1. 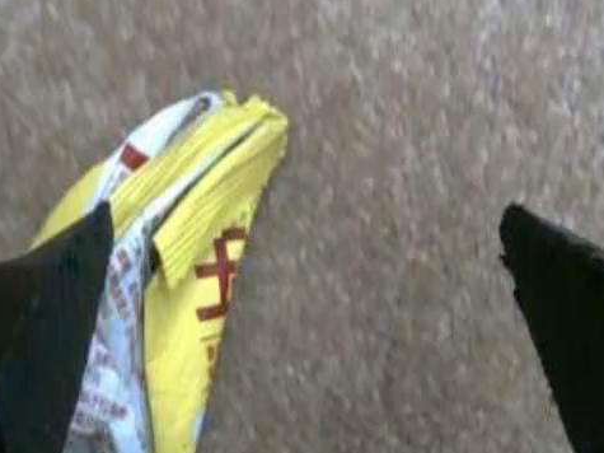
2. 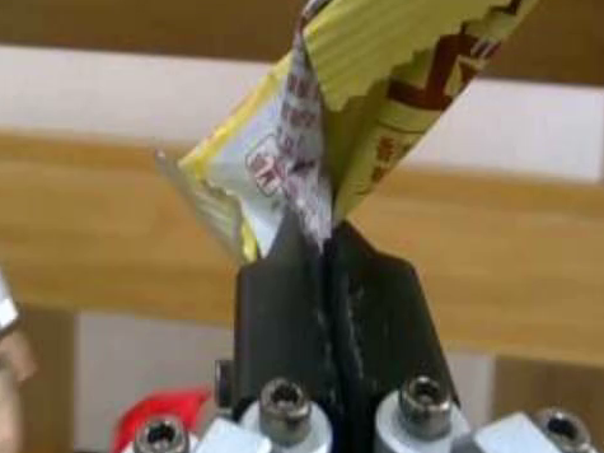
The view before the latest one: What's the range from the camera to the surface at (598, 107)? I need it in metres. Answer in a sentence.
Looking through the camera, the surface at (598, 107) is about 0.186 metres away.
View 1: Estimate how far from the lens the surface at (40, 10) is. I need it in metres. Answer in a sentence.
Judging by eye, the surface at (40, 10) is 0.195 metres from the camera.
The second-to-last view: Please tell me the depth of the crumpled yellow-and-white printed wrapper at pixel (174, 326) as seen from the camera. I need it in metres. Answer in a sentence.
The range from the camera to the crumpled yellow-and-white printed wrapper at pixel (174, 326) is 0.146 metres.
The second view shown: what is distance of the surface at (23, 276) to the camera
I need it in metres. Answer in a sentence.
The camera's distance to the surface at (23, 276) comes out to 0.397 metres.
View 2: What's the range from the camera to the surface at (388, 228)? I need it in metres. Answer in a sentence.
The depth of the surface at (388, 228) is 0.387 metres.
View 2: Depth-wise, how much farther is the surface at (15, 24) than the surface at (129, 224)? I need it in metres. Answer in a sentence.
From the camera, the surface at (15, 24) is more distant than the surface at (129, 224) by 0.326 metres.
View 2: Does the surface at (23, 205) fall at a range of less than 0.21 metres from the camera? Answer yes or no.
No.
